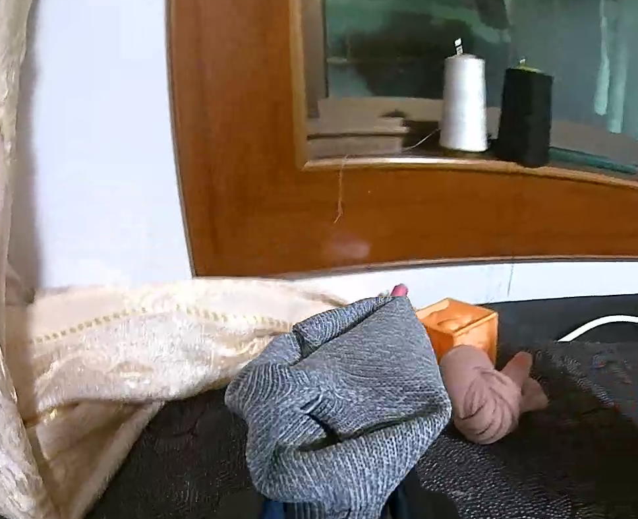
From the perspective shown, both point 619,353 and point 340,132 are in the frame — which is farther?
point 340,132

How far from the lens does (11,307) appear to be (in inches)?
11.17

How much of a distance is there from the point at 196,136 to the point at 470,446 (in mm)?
332

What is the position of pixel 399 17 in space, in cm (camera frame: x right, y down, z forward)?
(10.7, -35.6, 50.3)

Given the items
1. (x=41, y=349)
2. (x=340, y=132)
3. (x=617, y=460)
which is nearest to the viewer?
(x=617, y=460)

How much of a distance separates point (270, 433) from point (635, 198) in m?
0.56

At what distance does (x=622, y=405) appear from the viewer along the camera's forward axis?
0.843 feet

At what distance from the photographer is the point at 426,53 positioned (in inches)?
20.08

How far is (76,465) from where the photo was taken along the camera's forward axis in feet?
0.70

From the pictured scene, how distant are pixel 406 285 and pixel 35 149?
16.19 inches

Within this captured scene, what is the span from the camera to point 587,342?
0.35 meters

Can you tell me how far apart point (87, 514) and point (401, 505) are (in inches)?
8.96

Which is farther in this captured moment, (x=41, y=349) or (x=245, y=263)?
(x=245, y=263)

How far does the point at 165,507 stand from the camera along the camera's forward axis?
0.20 metres

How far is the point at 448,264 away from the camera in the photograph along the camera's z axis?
42.2 centimetres

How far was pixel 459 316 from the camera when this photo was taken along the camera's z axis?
302mm

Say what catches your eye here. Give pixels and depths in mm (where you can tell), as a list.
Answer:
- black spool (526, 118): 371 mm
- small open orange box (461, 326): 287 mm
- white spool (464, 95): 376 mm
- grey knitted sock (342, 411)

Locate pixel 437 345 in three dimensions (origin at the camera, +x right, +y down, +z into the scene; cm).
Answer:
(8.6, 6.0, 28.2)
